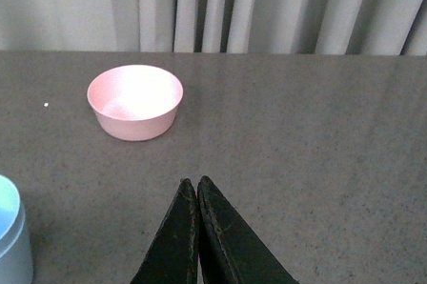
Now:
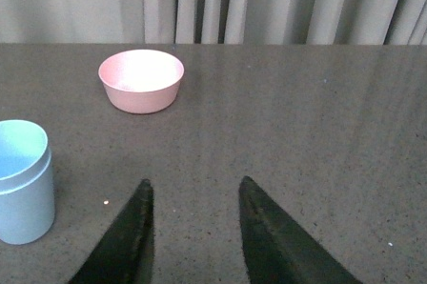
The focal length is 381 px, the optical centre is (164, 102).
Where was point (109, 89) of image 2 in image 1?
[99, 115]
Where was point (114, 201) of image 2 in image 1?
[102, 255]
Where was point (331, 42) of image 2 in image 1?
[343, 51]
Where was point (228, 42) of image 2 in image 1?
[231, 51]
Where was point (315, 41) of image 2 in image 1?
[327, 50]
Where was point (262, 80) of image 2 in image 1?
[269, 98]
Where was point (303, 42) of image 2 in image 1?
[312, 51]
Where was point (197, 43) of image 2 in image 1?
[198, 51]
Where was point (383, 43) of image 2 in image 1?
[400, 53]
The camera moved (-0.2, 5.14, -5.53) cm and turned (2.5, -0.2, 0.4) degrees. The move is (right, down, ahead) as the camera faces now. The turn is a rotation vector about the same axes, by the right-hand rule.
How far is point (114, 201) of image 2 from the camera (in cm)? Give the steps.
In image 1: (102, 255)
Lens distortion: small
With the camera's turn undone = (102, 255) rotated by (-2.5, 0.2, -0.4) degrees = (103, 275)
Shift in y = 275 - 201 = 74 px
Pixels from centre = 275 - 102 = 173 px
Depth = (focal length * move down - pixels from centre * move ahead) / shift = (381 * 5.14 - 173 * (-5.53)) / 74 = (1958.34 - (-956.69)) / 74 = 2915.03 / 74 = 39.4 cm
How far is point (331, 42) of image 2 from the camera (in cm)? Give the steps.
In image 1: (343, 51)
Lens distortion: small
With the camera's turn undone = (343, 51) rotated by (-2.5, 0.2, -0.4) degrees = (343, 67)
Shift in y = 67 - 42 = 25 px
Pixels from centre = 67 - 102 = -35 px
Depth = (focal length * move down - pixels from centre * move ahead) / shift = (381 * 5.14 - (-35) * (-5.53)) / 25 = (1958.34 - 193.55) / 25 = 1764.79 / 25 = 70.6 cm
